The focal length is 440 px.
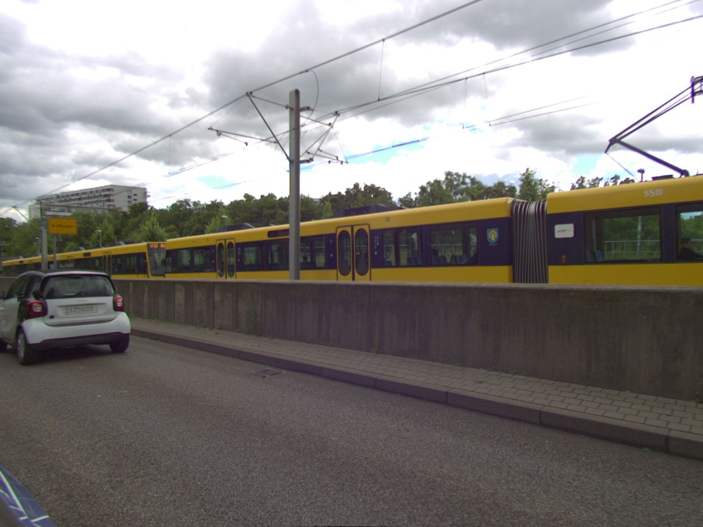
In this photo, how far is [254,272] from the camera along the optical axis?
17.7 m

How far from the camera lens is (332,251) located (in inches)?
635

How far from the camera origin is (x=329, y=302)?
7.31m

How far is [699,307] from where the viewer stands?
411 cm

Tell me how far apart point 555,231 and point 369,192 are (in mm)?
51910

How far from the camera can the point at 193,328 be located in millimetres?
9889

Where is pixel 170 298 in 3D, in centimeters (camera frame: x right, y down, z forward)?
(-458, 86, 1107)

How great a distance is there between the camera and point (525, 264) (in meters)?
10.7

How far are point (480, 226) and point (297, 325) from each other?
329 inches

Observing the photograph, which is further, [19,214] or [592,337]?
[19,214]

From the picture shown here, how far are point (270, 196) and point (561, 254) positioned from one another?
236ft

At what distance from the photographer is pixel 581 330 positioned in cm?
481

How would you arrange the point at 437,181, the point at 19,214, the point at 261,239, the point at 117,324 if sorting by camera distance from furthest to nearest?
the point at 437,181, the point at 19,214, the point at 261,239, the point at 117,324

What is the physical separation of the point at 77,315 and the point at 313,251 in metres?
9.44

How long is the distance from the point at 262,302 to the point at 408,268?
5.64 meters

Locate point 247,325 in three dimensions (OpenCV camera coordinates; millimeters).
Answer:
(-2103, 1222, 8868)

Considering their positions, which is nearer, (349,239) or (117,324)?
(117,324)

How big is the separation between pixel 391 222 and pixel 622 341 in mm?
9104

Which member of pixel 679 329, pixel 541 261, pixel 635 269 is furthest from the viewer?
pixel 541 261

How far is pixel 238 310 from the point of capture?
9.03 metres

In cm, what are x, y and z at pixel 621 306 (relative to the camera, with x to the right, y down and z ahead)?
(280, 44, 455)

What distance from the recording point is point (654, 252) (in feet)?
29.8
